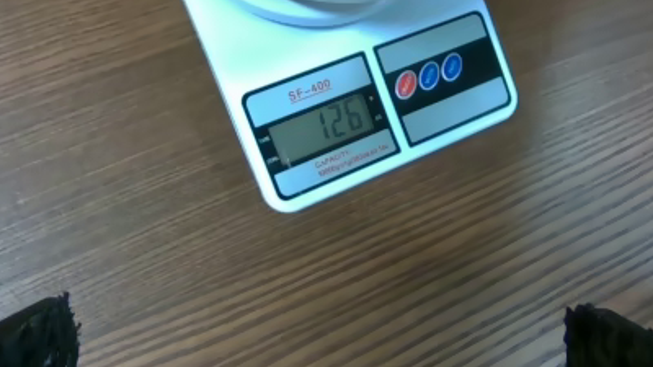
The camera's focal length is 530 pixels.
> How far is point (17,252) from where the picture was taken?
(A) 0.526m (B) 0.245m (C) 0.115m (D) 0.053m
B
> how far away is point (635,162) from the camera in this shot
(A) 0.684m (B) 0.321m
B
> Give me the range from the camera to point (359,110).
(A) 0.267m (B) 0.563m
A
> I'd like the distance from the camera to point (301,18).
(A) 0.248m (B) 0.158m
A
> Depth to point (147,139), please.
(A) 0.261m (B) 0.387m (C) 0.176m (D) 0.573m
A
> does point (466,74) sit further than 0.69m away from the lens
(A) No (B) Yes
A
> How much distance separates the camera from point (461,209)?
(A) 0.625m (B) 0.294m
B
